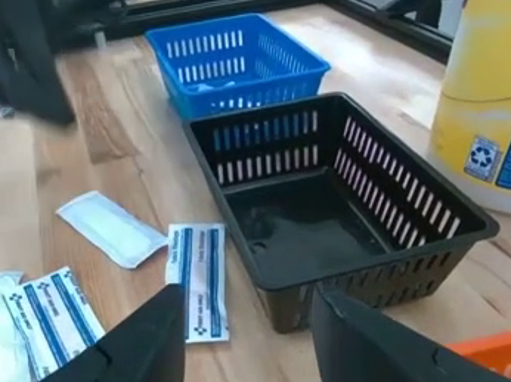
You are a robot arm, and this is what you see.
With y measured downward from the top of the image, whose center has the lower y number, the blue-striped packet at pixel (195,239) or the blue-striped strip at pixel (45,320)?
the blue-striped packet
Trimming the image upward from its lower edge, which of the blue-striped packet at pixel (195,239) or the blue-striped strip is the first to be trimmed off?
the blue-striped strip
If the gripper was sweeping rightward in the camera view to line up with the white pouch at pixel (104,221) and stopped now, which describes its error, stopped short or overshot?
overshot
Of two statements, 'the white pouch is left of the centre' and 'the white pouch is right of the centre', which is true, the first or the second?
the first
Placing cropped thumbnails of the blue-striped packet at pixel (195,239) and the blue-striped strip side by side in their original left-to-right order, which would be at the left end, the blue-striped packet at pixel (195,239) or the blue-striped strip?
the blue-striped strip
For an observer opposite the camera and looking at it, does the blue-striped strip appear to the left of the blue-striped packet at pixel (195,239)?
no
